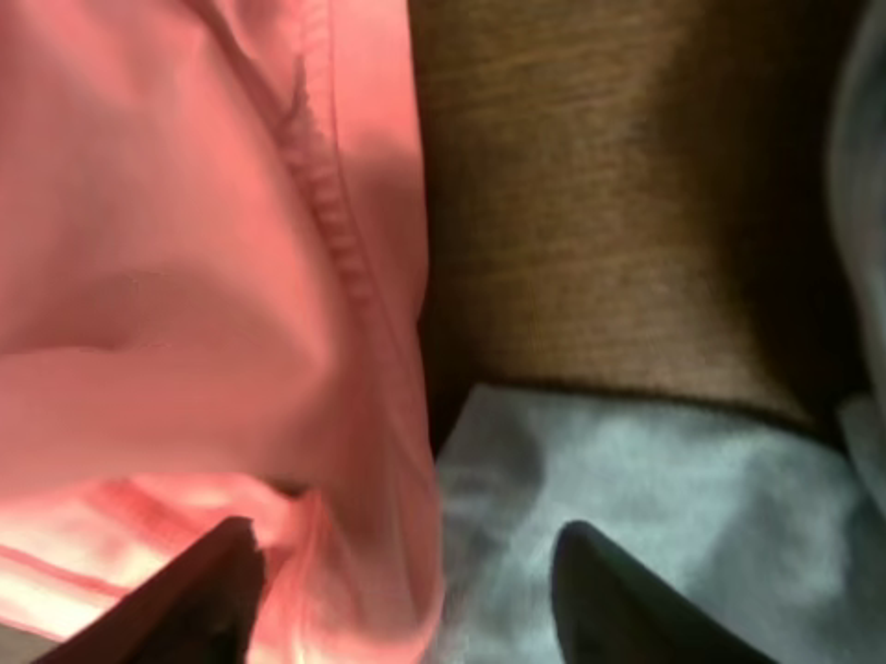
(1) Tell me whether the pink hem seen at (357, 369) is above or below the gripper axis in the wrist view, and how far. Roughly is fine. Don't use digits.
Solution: Twenty millimetres up.
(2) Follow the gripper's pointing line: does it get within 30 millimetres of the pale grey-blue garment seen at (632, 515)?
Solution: No.
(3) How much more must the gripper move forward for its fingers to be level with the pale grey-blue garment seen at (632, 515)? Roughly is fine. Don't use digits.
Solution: Twelve millimetres.
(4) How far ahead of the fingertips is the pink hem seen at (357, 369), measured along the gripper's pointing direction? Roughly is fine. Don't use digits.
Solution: Twenty-three millimetres.
